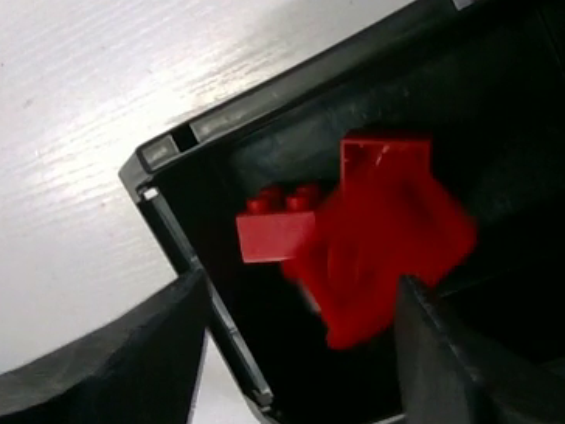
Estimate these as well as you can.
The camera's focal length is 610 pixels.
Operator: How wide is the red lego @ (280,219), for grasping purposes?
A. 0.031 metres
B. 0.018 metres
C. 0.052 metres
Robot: A.
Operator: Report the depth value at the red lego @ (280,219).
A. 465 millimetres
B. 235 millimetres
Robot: B.
